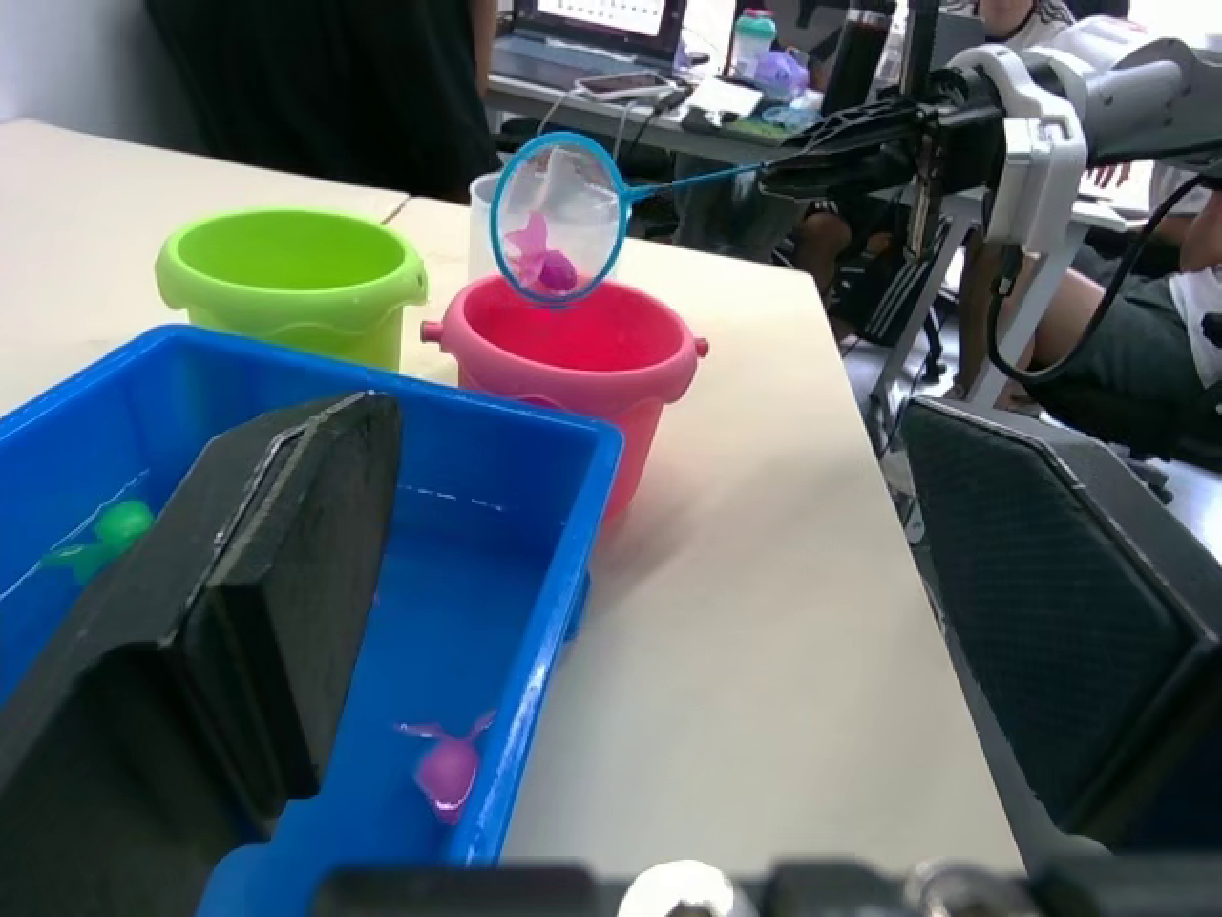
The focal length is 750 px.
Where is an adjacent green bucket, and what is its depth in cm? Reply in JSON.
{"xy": [256, 258], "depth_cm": 36.8}
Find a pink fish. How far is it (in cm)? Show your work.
Pixel: (541, 266)
Opposite edges: (519, 229), (558, 292)
Size in pixels = sqrt((558 - 519)^2 + (292 - 229)^2) = 74 px
True size: about 3.5 cm
Depth = focal length * true size / size in pixels = 750 * 3.5 / 74 = 35.5 cm
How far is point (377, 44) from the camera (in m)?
0.867
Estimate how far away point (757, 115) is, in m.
1.195
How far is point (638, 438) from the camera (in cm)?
31.7
